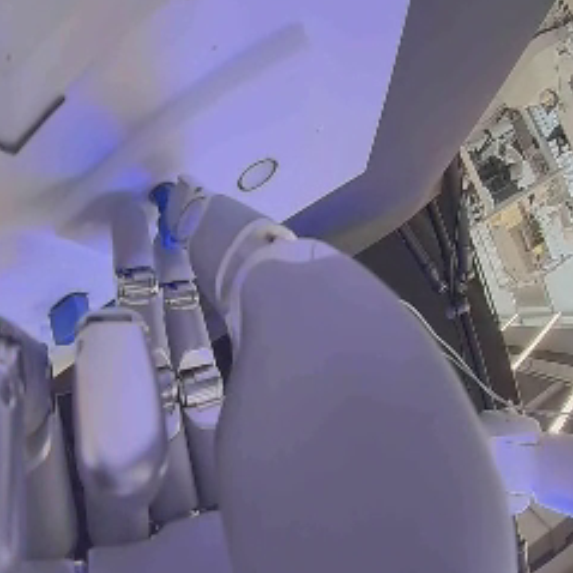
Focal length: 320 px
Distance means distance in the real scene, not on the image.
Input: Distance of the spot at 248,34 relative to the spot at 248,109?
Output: 1.2 in.
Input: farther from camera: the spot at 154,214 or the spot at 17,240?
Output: The spot at 154,214.
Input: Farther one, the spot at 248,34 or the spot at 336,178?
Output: The spot at 336,178.
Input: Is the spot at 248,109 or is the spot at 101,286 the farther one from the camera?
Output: The spot at 101,286.
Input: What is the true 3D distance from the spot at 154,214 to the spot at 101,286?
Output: 2.5 in.
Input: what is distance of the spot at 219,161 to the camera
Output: 5.4 in.
